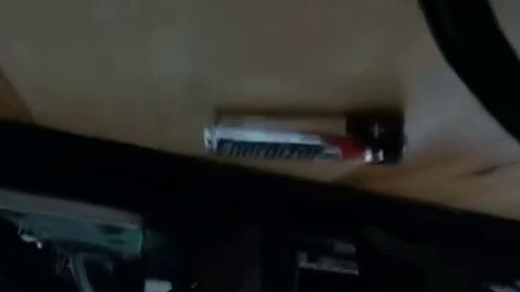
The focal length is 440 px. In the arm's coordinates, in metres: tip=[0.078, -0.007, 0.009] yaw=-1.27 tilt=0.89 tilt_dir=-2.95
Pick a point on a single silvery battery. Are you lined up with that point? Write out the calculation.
Single silvery battery: pixel (299, 138)
Spot straight below the gripper: (317, 152)
Error right in the picture: about -0.005 m
Error up in the picture: about 0.016 m
Picture right, in the arm's axes = (cos(yaw), sin(yaw)) = (cos(-1.27), sin(-1.27)) = (0.296, -0.955)
Picture up, in the arm's axes = (-sin(yaw), cos(yaw)) = (0.955, 0.296)
Move = error right * picture right + error up * picture up = -0.005 * (0.296, -0.955) + 0.016 * (0.955, 0.296) = (0.014, 0.010) m
Goal = tip + move = (0.078, -0.007) + (0.014, 0.010) = (0.092, 0.003) m
Distance to move = sqrt(0.014^2 + 0.010^2) = 0.017 m
Lined up (within 0.02 m)? 0.017 < 0.02, so yes
